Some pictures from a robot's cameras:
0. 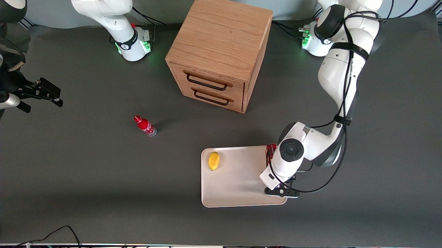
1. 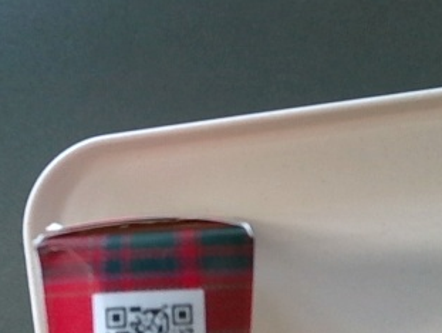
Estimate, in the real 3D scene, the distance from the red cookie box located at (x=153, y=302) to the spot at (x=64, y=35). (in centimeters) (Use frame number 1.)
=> 15.7
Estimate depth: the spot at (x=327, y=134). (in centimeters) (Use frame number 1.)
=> 21.5
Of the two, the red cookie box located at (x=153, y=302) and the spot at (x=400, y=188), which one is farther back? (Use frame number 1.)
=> spot at (x=400, y=188)
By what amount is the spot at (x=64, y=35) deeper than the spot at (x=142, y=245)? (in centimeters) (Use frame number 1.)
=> 12.6
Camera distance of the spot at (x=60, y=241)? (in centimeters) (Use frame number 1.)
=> 10.0
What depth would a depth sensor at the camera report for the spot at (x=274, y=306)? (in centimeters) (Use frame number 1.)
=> 20.7
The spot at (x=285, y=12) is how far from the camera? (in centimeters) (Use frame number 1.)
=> 22.2
